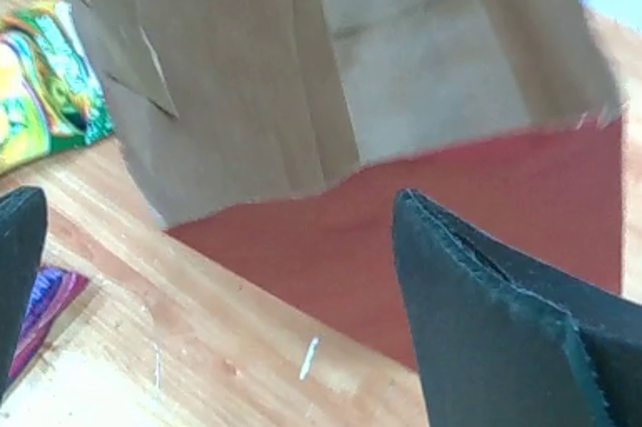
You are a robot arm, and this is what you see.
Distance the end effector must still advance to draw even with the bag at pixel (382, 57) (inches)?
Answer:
Around 10.2 inches to go.
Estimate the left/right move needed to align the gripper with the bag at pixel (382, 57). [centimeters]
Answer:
From here, 10.7 centimeters to the right.
